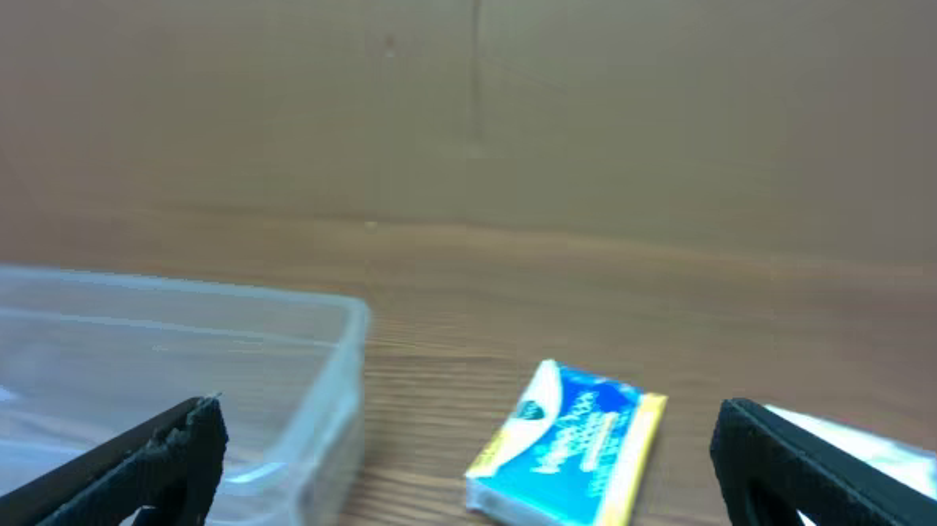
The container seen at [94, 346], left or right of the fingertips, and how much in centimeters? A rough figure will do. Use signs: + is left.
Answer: +26
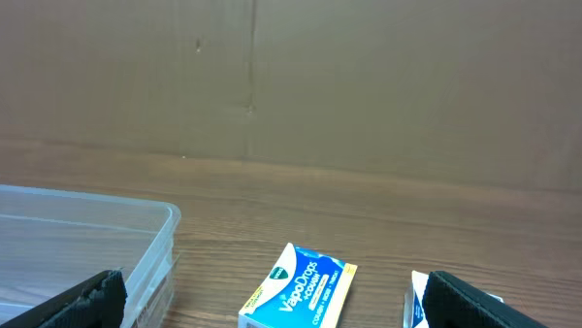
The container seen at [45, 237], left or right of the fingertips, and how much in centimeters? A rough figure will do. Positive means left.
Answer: +25
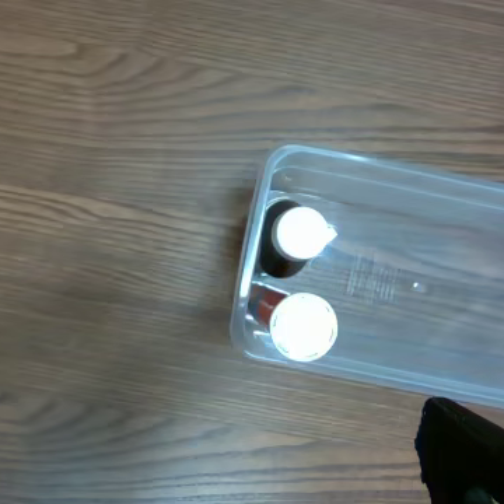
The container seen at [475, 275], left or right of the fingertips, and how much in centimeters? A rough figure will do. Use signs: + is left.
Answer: -23
